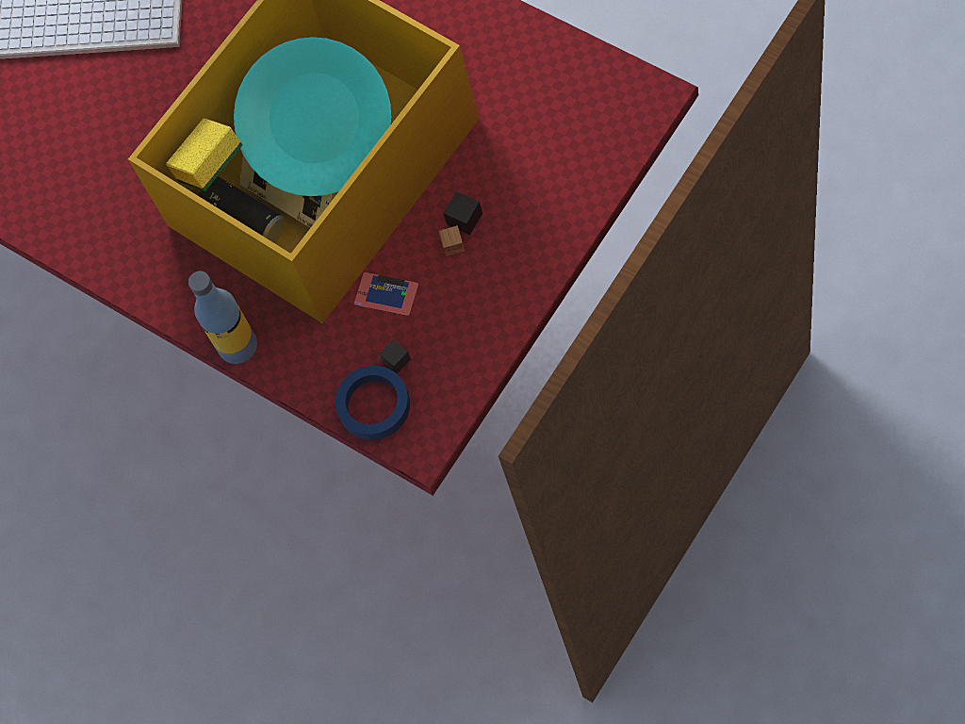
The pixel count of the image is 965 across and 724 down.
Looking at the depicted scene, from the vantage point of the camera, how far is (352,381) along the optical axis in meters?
3.095

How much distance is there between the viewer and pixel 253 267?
313.6 centimetres

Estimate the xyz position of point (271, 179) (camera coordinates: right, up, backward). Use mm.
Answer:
(-306, 265, -3113)

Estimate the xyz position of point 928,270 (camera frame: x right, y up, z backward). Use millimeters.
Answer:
(828, 170, -3974)

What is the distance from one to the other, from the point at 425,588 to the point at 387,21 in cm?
116.9

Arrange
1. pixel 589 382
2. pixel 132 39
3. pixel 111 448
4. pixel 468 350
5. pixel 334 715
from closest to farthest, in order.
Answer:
pixel 589 382 → pixel 468 350 → pixel 132 39 → pixel 334 715 → pixel 111 448

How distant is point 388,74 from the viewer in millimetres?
3304

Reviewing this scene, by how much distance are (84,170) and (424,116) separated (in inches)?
22.92

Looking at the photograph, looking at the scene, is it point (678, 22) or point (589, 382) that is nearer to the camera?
point (589, 382)

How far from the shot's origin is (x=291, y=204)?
125.09 inches

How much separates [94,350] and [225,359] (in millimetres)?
1045

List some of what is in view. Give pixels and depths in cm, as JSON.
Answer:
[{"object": "bottle", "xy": [222, 320], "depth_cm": 302.2}, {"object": "plate", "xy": [310, 115], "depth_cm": 312.6}]

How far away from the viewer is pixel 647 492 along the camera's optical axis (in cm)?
332.1

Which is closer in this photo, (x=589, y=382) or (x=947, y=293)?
(x=589, y=382)

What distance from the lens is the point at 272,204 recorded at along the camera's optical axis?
320.1 cm

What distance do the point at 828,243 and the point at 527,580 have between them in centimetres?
85.5

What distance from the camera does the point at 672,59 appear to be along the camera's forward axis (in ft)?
13.806

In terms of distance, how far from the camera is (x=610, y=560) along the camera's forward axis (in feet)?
10.892
